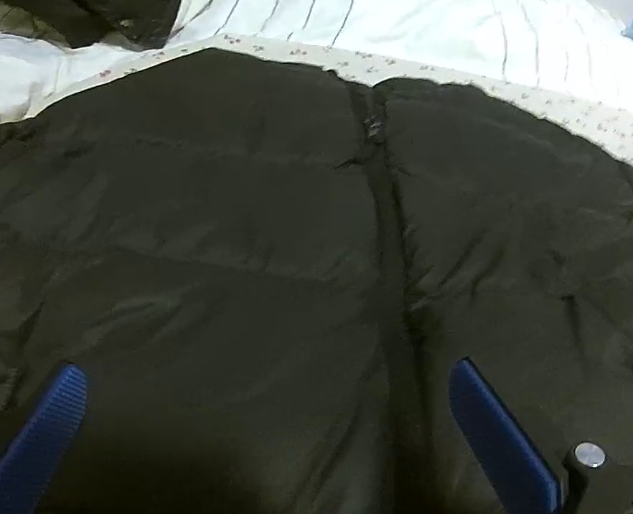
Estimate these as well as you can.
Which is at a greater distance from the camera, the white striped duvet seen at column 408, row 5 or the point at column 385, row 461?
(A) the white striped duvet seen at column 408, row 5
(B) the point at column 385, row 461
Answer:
A
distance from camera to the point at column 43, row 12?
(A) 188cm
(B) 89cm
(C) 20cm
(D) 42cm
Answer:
D
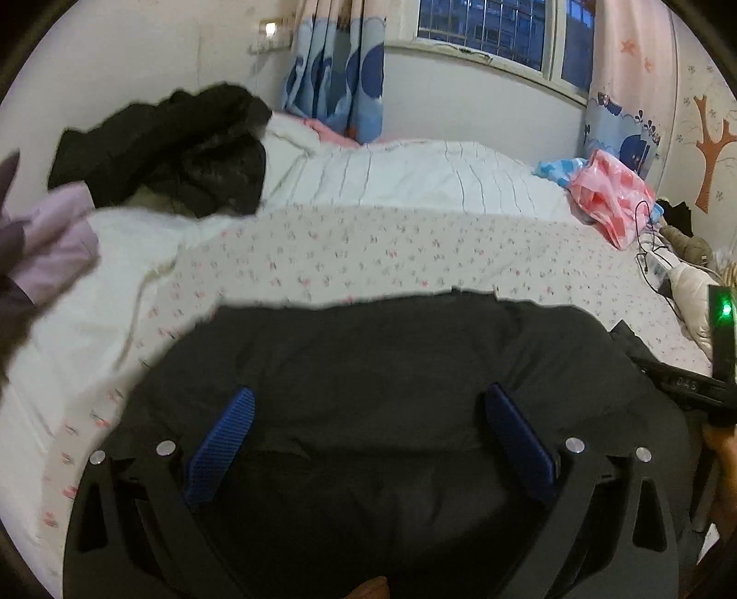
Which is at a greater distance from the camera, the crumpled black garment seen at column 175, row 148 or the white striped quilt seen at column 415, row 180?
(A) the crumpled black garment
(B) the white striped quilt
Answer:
B
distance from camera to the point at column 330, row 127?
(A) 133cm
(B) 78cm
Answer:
B
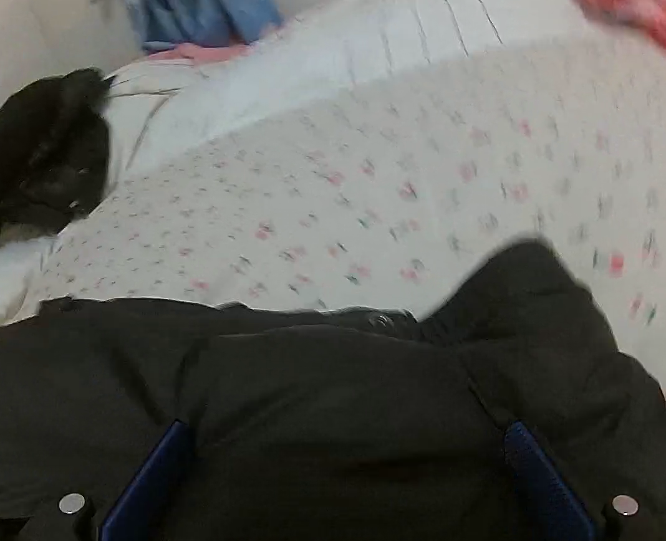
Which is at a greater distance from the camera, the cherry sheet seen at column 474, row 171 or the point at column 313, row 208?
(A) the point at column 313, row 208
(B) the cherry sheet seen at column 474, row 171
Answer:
A
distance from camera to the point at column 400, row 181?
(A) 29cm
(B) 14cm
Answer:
A
